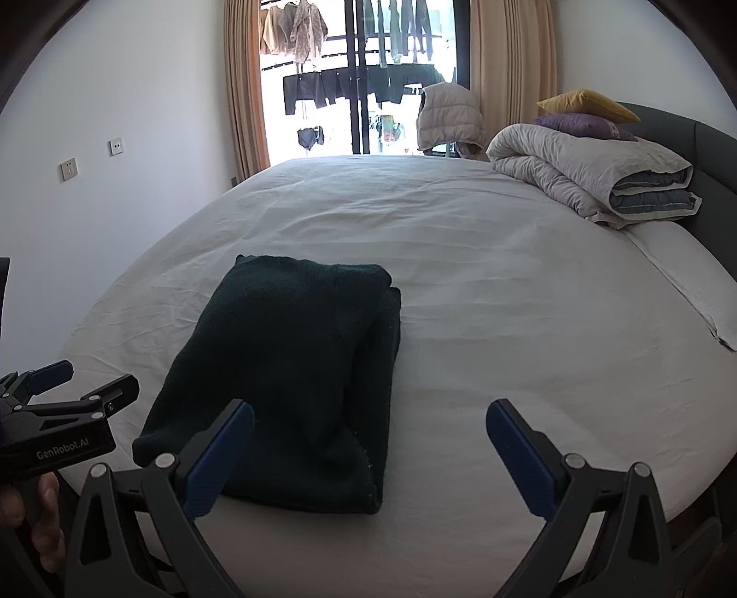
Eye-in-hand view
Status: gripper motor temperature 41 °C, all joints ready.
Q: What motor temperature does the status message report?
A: 41 °C
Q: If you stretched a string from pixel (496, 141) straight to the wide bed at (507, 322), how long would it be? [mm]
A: 1449 mm
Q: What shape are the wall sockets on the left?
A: The wall sockets are square.
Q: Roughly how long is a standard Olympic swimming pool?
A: An Olympic swimming pool is 50 metres long.
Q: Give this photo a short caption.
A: Gripper facing folded cloth on a bed
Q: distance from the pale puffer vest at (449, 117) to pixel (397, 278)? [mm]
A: 2185 mm
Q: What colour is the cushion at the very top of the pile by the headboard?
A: Mustard yellow
